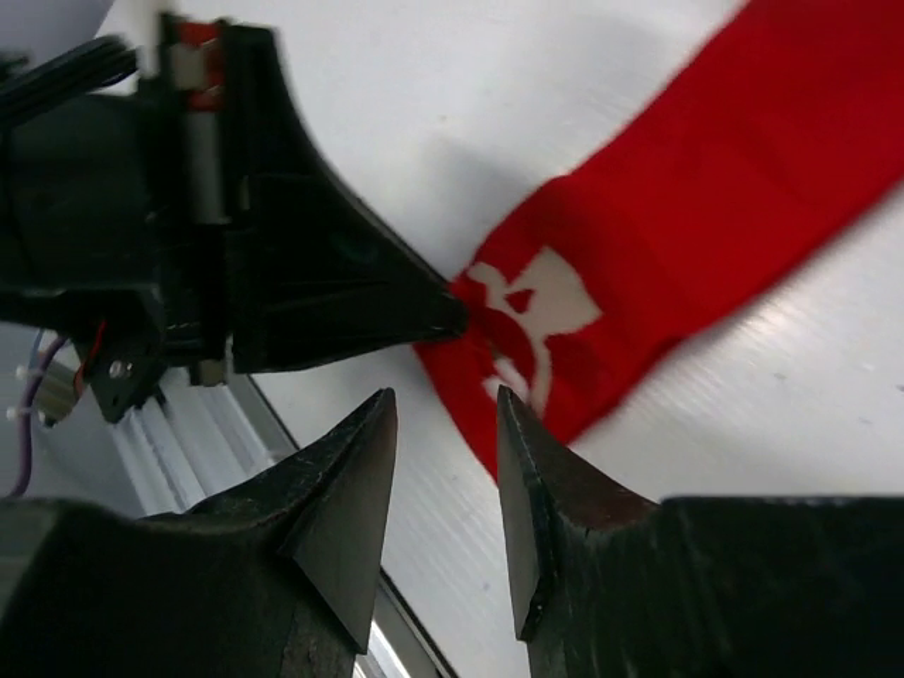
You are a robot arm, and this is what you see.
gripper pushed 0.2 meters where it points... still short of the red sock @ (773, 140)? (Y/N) N
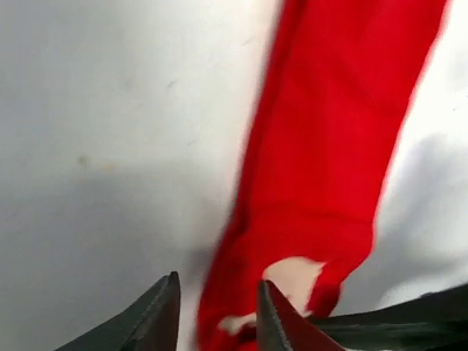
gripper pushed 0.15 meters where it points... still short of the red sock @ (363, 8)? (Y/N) N
